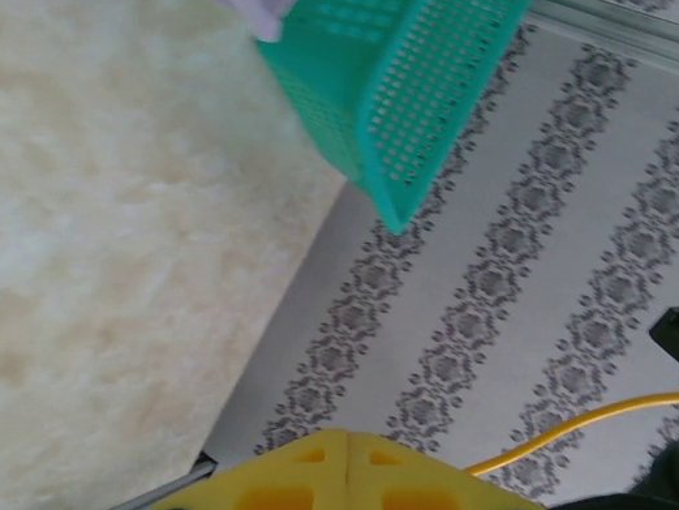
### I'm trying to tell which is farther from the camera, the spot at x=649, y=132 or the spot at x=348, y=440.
The spot at x=649, y=132.

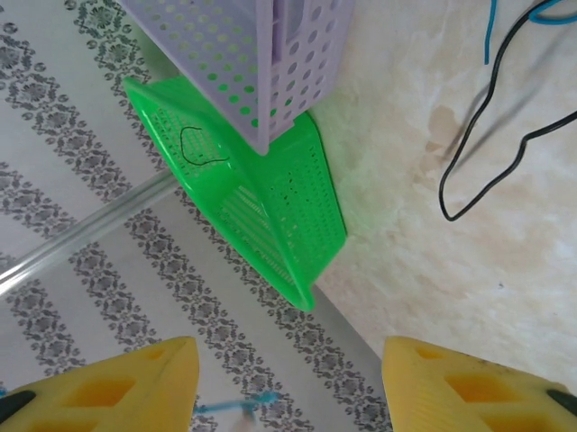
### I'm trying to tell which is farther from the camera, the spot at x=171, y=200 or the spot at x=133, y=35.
The spot at x=171, y=200.

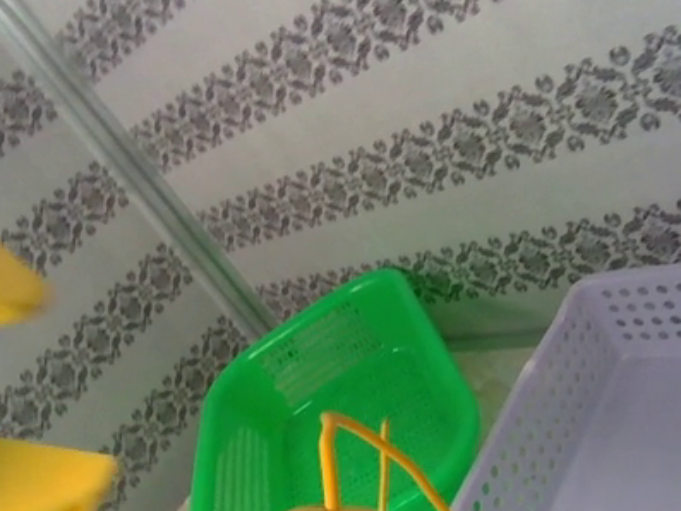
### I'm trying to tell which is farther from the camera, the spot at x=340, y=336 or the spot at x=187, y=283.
The spot at x=187, y=283.

